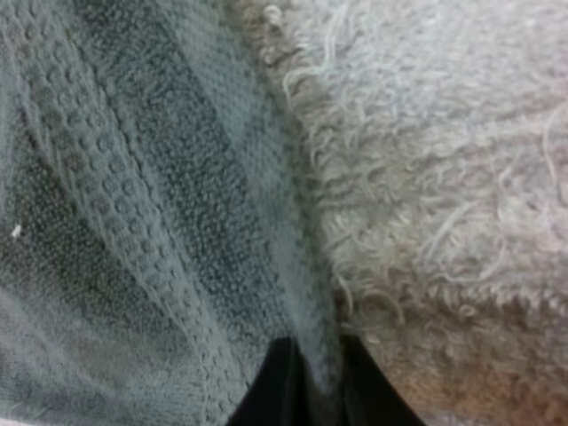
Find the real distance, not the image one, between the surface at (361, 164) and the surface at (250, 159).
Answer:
2.4 cm
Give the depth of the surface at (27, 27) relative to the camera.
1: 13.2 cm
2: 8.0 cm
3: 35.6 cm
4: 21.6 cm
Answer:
1
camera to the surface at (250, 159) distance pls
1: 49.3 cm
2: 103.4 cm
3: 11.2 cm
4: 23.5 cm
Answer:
3
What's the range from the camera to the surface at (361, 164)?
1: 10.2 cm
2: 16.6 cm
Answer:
1
